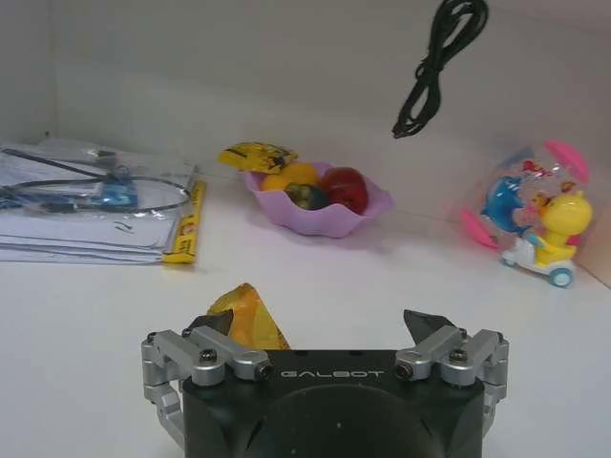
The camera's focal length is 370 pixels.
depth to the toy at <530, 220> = 505 mm
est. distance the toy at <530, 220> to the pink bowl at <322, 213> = 298 mm
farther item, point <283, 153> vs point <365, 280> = point <283, 153>
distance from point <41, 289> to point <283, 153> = 329 mm
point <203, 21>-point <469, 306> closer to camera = point <469, 306>
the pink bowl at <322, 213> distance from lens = 429 mm
